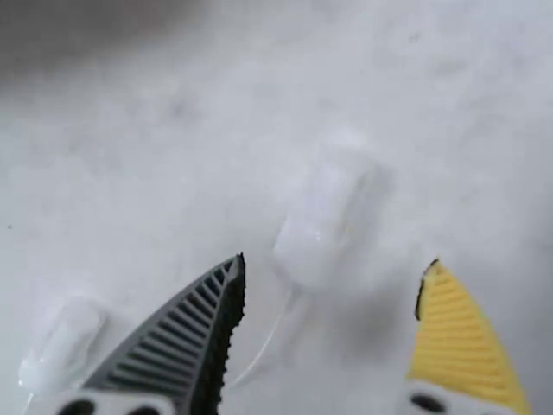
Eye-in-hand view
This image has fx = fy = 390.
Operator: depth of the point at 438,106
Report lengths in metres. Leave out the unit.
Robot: 0.120
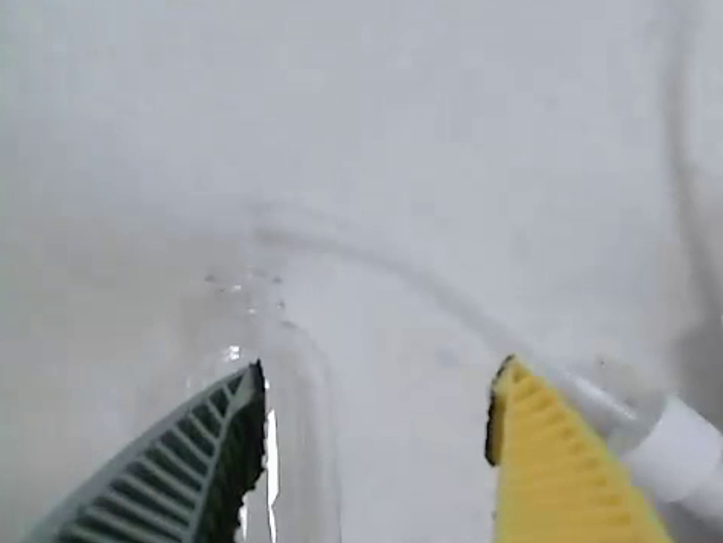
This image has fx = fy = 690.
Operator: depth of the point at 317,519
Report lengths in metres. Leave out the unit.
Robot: 0.192
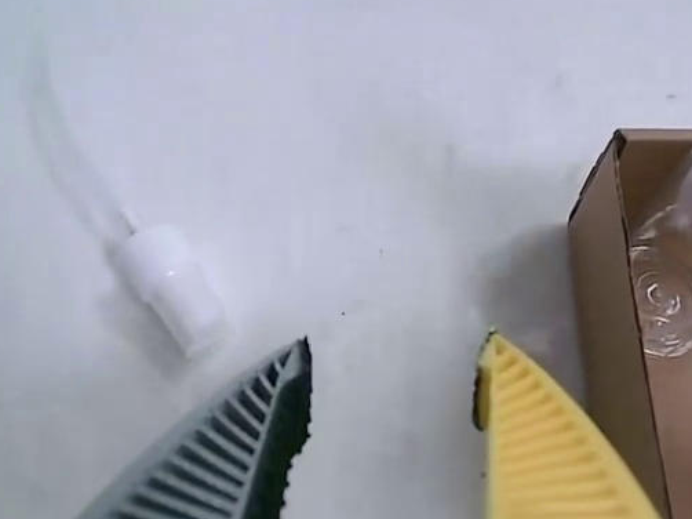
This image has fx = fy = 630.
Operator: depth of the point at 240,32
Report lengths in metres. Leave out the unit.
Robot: 0.234
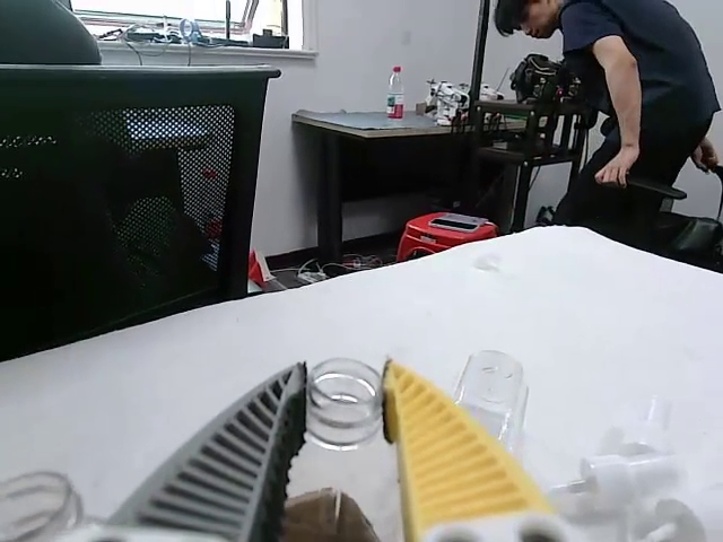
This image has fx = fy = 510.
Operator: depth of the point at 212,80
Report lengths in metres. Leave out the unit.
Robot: 0.404
